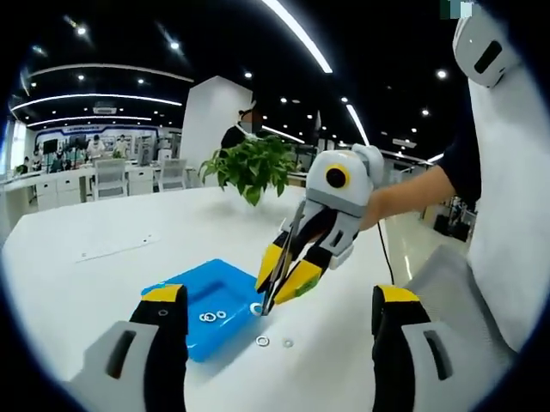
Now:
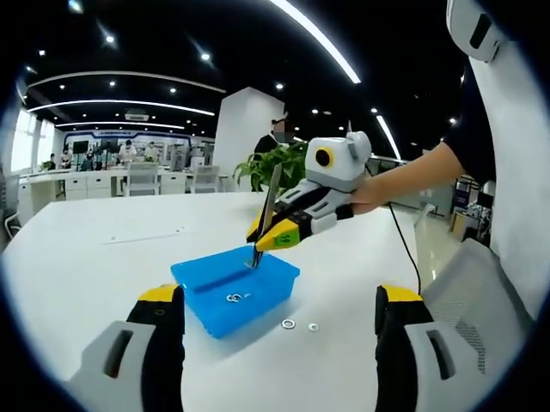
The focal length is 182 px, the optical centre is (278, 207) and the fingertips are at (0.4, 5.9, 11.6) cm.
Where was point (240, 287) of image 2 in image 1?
[213, 304]
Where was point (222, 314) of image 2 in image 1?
[198, 335]
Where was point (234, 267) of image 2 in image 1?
[205, 282]
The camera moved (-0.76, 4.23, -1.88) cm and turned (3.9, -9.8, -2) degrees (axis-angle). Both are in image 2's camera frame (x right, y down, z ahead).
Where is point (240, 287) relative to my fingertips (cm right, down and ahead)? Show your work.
In image 1: (213, 304)
Lens distortion: too large to triangulate
Depth: about 28.2 cm
Right of the camera: about -6.5 cm
Down from the camera: about 13.6 cm
From the fingertips = (right, down, depth) - fingertips = (-6.5, 13.6, 28.2) - (0.4, 5.9, 11.6) = (-6.9, 7.7, 16.6) cm
Is that point where the fingertips would close? no
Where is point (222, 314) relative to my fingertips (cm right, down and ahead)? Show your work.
In image 1: (198, 335)
Lens distortion: too large to triangulate
Depth: about 16.3 cm
Right of the camera: about -6.0 cm
Down from the camera: about 11.5 cm
From the fingertips = (right, down, depth) - fingertips = (-6.0, 11.5, 16.3) - (0.4, 5.9, 11.6) = (-6.4, 5.6, 4.7) cm
Is that point where the fingertips would close? no
